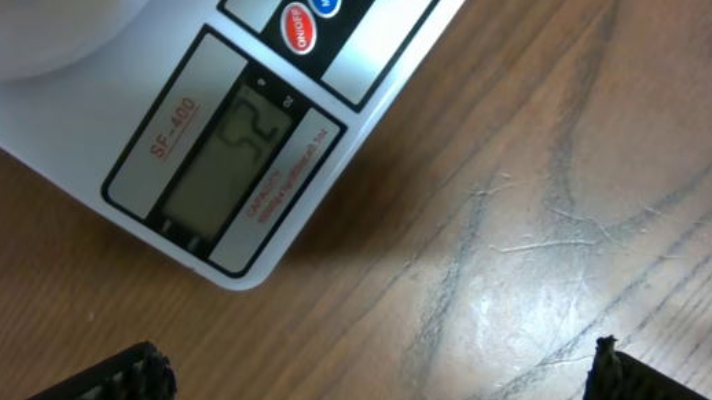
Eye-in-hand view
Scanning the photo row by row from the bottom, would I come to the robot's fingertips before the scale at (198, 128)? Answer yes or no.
Yes.
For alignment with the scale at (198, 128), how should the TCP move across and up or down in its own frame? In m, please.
It's 0.061m left and 0.034m up.
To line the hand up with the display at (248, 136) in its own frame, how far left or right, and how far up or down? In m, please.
Move the gripper 0.045m left and 0.030m up.
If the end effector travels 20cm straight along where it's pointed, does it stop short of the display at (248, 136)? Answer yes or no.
no
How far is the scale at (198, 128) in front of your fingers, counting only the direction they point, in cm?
Close to 7.5cm.
